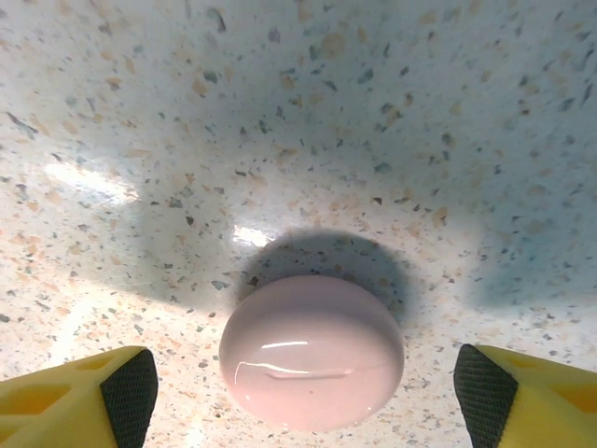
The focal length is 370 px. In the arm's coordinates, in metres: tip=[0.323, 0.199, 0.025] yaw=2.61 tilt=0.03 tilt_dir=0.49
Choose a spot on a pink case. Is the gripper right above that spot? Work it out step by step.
Pink case: at (312, 350)
Spot straight below the gripper: (305, 363)
Error right in the image ~ 0.002 m
Error up in the image ~ 0.008 m
Image right, in the arm's axes = (cos(yaw), sin(yaw)) = (cos(2.61), sin(2.61)) = (-0.862, 0.507)
Image up, in the arm's axes = (-sin(yaw), cos(yaw)) = (-0.507, -0.862)
Move = error right * image right + error up * image up = 0.002 * (-0.862, 0.507) + 0.008 * (-0.507, -0.862) = (-0.006, -0.006) m
Goal = tip + move = (0.323, 0.199) + (-0.006, -0.006) = (0.317, 0.193) m
Length of the move = sqrt((-0.006)**2 + (-0.006)**2) = 0.008 m
Lined up (within 0.02 m)? 0.008 < 0.02, so yes
